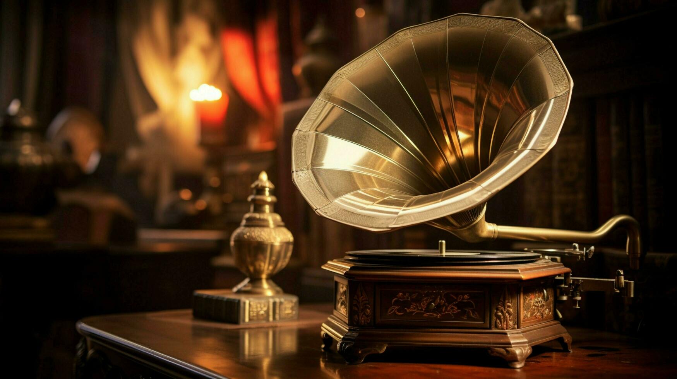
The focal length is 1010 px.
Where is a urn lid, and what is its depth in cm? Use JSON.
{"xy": [262, 204], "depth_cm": 185.1}
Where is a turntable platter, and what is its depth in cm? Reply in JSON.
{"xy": [441, 258], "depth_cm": 142.9}
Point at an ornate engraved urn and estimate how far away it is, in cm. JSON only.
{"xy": [255, 263], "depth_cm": 182.0}
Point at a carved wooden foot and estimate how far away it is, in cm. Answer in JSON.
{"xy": [358, 351], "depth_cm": 143.0}
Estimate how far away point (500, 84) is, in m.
1.552
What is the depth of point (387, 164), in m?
1.627
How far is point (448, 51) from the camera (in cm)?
160.5
